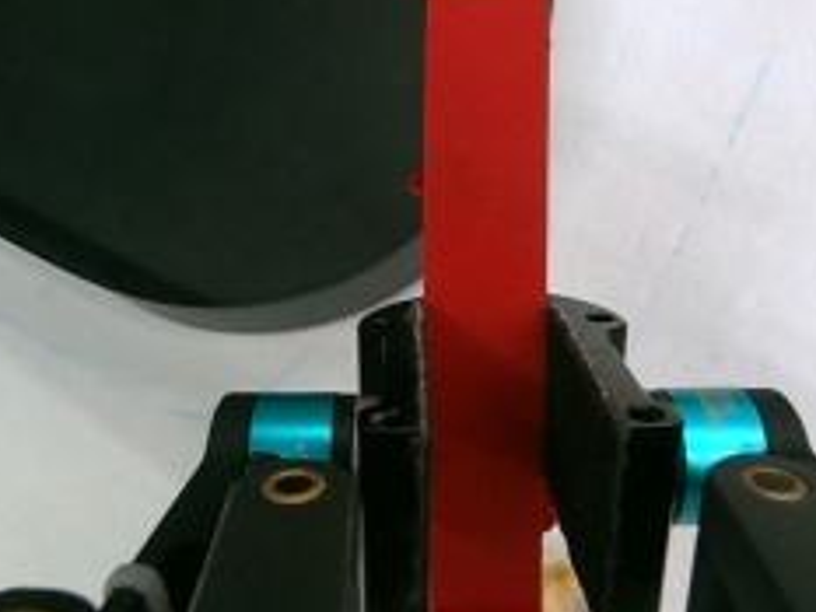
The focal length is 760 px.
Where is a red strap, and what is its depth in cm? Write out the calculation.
Position in the image: (481, 337)
Edges: (425, 337), (544, 337)
Size in the image = 544 - 425 = 119 px
True size ~ 1.5 cm
Depth = focal length * true size / size in the image = 760 * 1.5 / 119 = 9.6 cm
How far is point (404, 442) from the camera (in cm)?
7.8
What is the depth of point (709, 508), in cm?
7.0
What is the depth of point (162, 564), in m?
0.07
